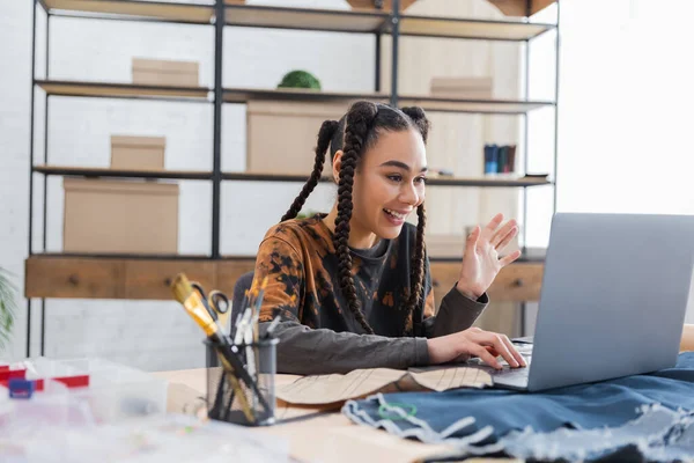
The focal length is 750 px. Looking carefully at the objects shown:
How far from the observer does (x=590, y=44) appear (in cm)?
348

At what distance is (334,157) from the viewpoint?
5.16 feet

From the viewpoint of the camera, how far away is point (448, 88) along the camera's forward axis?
11.3ft

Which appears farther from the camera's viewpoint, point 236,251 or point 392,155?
point 236,251

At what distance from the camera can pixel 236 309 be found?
57.0 inches

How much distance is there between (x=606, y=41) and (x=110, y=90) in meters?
2.22

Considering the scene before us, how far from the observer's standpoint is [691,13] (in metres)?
2.88

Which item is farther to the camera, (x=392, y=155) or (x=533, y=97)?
(x=533, y=97)

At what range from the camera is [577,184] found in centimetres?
353

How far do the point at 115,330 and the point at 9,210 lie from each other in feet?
2.55

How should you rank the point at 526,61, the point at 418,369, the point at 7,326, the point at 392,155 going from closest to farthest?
the point at 418,369 → the point at 392,155 → the point at 7,326 → the point at 526,61

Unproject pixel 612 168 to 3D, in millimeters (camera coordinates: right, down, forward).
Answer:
(1168, -277, 3299)

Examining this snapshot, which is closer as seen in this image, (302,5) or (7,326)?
(7,326)

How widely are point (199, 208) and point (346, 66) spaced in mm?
1112

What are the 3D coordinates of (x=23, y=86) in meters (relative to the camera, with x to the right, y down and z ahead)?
(-1.54, -0.69, 3.57)

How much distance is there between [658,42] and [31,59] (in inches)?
106

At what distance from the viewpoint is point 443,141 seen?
3945 mm

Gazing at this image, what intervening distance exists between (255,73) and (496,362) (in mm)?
3124

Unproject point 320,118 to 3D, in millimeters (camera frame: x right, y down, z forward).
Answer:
(-114, -493, 3275)

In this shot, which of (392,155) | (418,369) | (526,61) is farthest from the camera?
(526,61)

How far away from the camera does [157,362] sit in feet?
12.7

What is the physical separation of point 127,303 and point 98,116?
95cm

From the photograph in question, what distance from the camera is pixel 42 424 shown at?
2.20 feet
